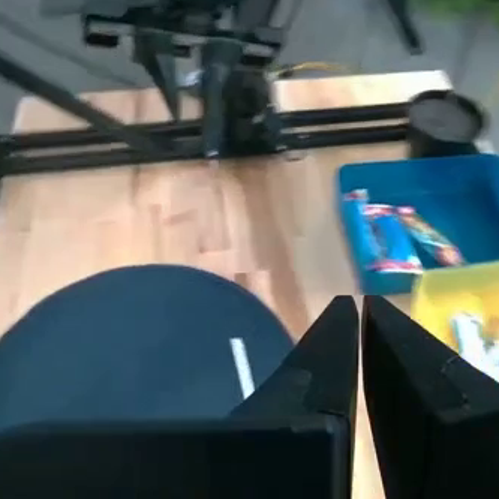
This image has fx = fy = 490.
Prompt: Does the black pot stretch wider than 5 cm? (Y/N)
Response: Y

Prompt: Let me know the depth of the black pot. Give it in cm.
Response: 72.0 cm

